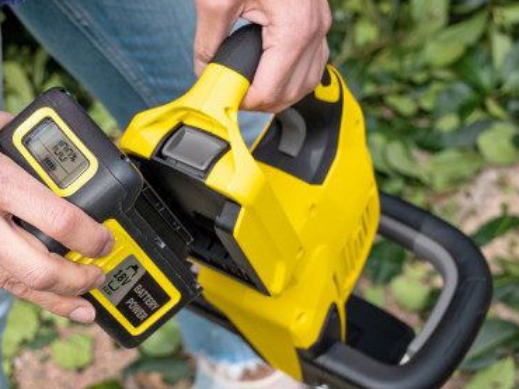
Operator: Need to know the nearer one: the black rubber grip at (446, 313) or the spot at (284, 30).
Robot: Going with the spot at (284, 30).
Operator: Need to know the nearer one: the yellow plastic housing or the spot at (378, 13).
Robot: Going with the yellow plastic housing.
Operator: Need to know the nearer one: the spot at (250, 2) or the spot at (393, 75).
Robot: Going with the spot at (250, 2).
